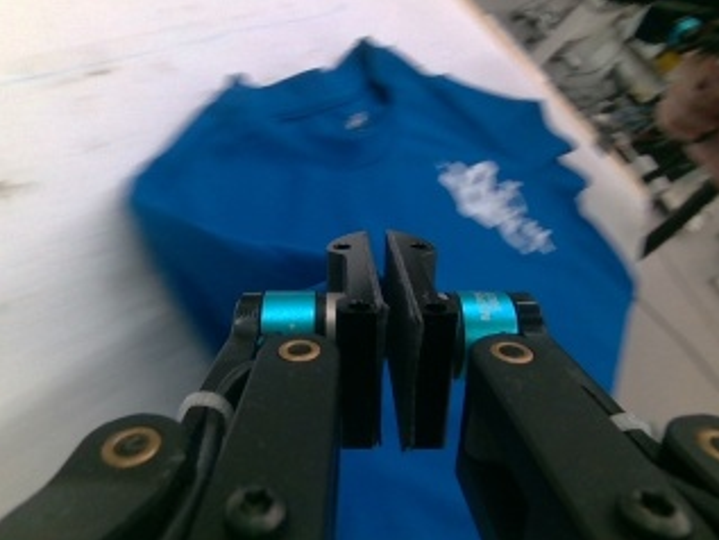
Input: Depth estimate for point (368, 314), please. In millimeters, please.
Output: 85 mm
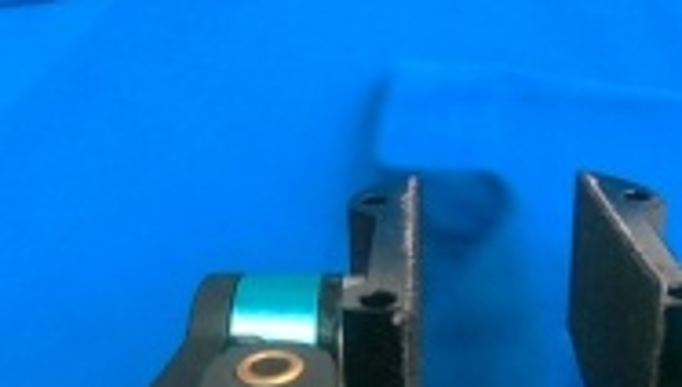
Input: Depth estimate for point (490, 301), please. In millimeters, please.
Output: 141 mm
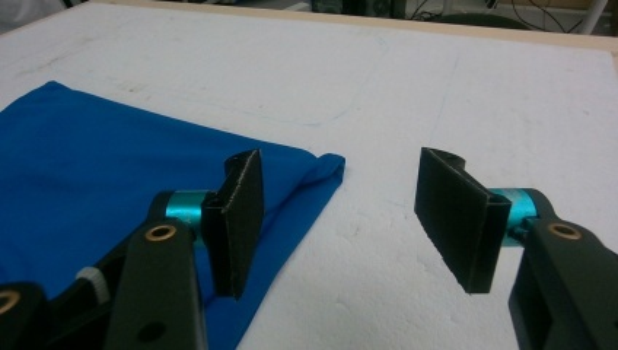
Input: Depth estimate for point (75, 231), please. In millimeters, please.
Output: 200 mm
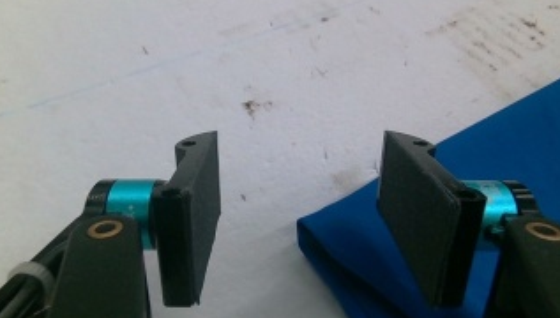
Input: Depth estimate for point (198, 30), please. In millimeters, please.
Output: 189 mm
